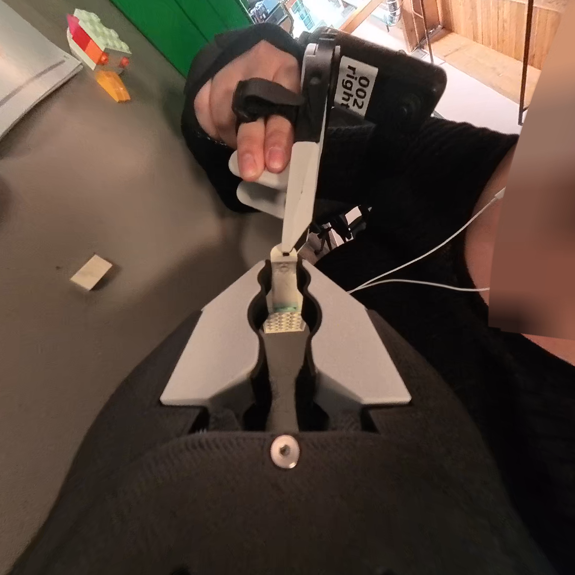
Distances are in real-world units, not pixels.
Checking: how far is pixel column 254, row 72 from pixel column 264, row 491? Reply in plain English.
I get 21.8 cm.
What's the depth of pixel column 264, row 491 in this frame? Reply in plain English.
Approximately 4.5 cm.
Please report the distance between the lens and pixel column 118, row 335. Reply in plain English.
Its depth is about 11.0 cm.
Seen from the camera, which is farther off, pixel column 336, row 0 or pixel column 88, row 391? Reply in plain English.
Pixel column 336, row 0 is the more distant one.
does pixel column 254, row 72 sit further than 30 cm away from the lens
No
How far off is pixel column 318, row 1 from whoever took this picture? Reply in plain English.
Around 467.3 cm.
